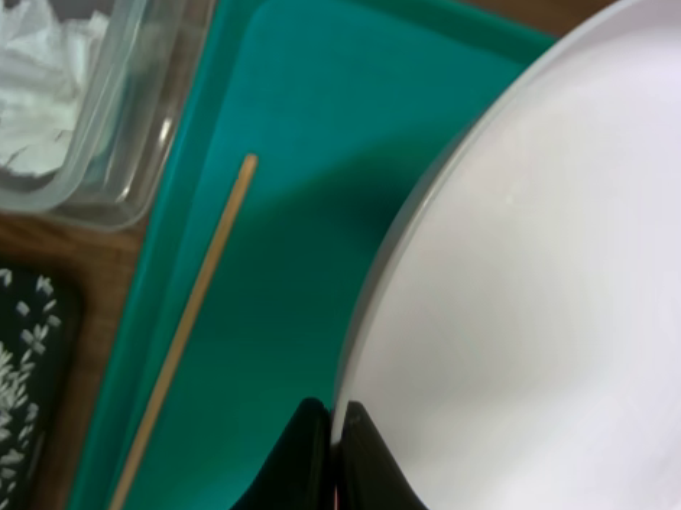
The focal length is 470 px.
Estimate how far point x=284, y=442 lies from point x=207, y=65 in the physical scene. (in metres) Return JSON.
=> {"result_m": 0.219}
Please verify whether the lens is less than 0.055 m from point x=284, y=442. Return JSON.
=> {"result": false}
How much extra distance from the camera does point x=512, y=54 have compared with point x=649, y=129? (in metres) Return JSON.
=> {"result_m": 0.171}
